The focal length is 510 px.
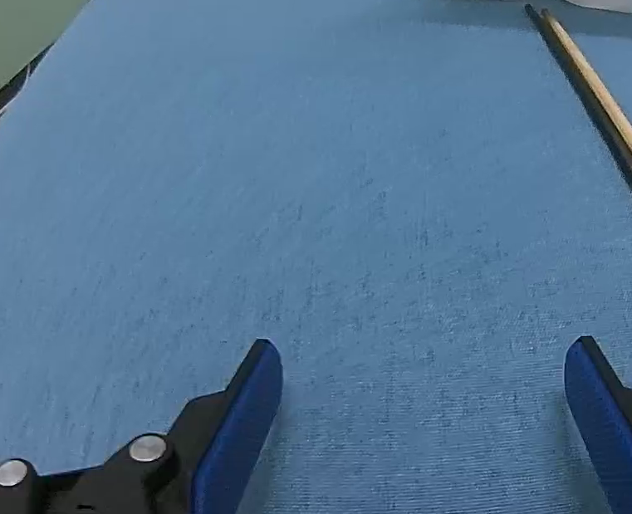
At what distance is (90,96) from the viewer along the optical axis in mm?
234

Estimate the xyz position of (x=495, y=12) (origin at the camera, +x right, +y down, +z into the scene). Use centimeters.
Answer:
(9.5, -13.5, 24.4)

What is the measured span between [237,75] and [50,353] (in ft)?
0.486

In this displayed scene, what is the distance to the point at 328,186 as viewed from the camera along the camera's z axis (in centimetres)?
17.8

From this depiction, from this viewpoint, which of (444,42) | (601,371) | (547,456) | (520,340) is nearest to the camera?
(601,371)

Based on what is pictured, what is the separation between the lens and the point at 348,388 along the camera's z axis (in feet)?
0.440

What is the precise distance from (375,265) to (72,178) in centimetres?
13.4

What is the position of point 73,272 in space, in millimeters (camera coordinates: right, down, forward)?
(-88, 7, 168)

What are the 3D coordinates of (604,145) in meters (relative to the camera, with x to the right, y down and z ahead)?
(0.114, -0.044, 0.176)

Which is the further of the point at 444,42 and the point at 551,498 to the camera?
the point at 444,42

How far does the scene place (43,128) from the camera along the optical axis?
0.224 metres

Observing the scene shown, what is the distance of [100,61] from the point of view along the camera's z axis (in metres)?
0.255

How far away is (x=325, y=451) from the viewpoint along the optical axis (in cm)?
12.5

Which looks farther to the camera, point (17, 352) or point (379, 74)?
point (379, 74)

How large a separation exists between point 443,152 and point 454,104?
0.031 metres

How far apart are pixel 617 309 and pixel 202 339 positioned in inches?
4.94

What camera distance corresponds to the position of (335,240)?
0.164m

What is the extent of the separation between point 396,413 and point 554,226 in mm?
83

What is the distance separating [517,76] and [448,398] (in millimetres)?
153

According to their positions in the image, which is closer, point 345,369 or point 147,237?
point 345,369

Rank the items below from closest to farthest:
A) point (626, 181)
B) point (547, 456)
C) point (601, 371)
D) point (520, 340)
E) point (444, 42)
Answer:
point (601, 371) → point (547, 456) → point (520, 340) → point (626, 181) → point (444, 42)

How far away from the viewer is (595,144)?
17.7cm

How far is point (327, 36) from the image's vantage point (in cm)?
24.0
